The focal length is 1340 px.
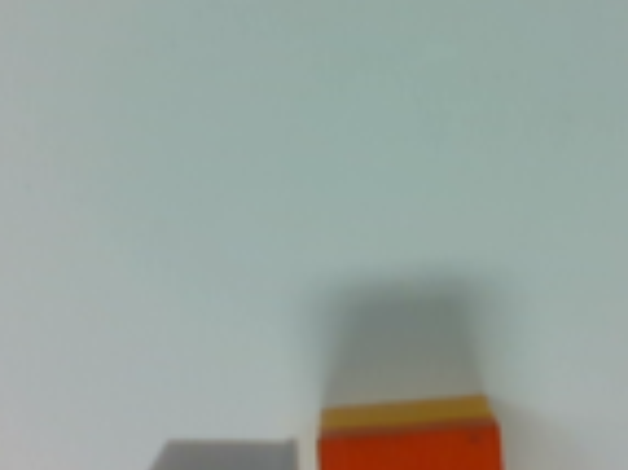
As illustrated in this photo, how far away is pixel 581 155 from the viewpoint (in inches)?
12.54

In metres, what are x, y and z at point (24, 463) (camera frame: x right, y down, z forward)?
(-0.068, 0.054, 0.329)

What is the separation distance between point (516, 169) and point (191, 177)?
0.255ft

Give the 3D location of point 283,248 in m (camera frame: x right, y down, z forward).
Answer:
(-0.007, 0.003, 0.323)

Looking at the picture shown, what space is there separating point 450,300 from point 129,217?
79 mm

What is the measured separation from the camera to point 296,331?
1.064 ft

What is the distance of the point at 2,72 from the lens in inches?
12.73

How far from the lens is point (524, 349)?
32.2 centimetres

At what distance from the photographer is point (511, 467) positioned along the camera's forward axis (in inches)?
12.75

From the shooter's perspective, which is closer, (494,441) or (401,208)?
(494,441)

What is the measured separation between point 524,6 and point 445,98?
29 mm

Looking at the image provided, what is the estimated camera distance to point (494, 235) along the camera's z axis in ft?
1.05

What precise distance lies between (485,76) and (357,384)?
7.9cm

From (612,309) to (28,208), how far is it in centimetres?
14.1

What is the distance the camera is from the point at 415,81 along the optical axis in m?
0.32

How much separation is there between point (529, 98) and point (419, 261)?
0.05 meters

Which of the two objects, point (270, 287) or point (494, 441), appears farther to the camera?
point (270, 287)

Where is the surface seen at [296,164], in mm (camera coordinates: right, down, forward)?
(-4, -17, 322)

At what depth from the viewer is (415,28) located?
0.32 metres

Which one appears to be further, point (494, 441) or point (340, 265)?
point (340, 265)

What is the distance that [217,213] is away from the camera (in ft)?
1.06
